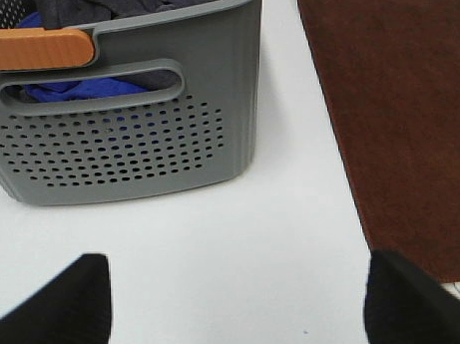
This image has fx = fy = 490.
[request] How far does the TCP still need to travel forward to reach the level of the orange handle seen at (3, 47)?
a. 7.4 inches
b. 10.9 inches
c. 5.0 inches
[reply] a.
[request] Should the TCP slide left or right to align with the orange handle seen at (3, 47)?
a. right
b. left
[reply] b.
